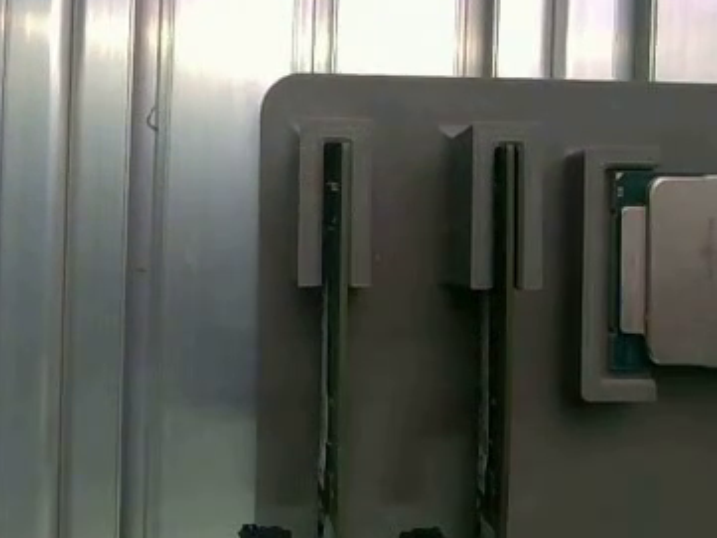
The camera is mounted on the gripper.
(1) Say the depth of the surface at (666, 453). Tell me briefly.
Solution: The surface at (666, 453) has a depth from the camera of 193 mm.
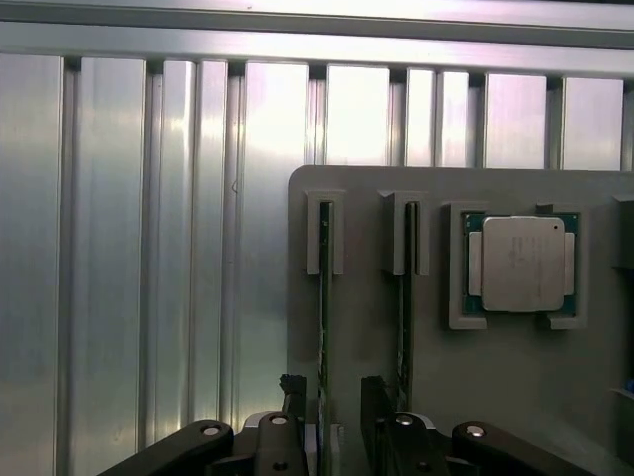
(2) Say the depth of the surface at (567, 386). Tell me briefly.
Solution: The surface at (567, 386) has a depth from the camera of 190 mm.
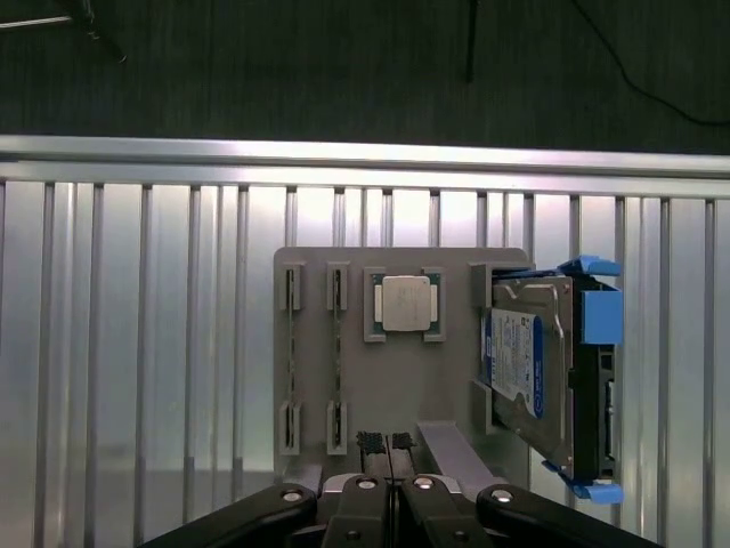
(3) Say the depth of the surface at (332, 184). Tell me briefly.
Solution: The surface at (332, 184) has a depth from the camera of 374 mm.
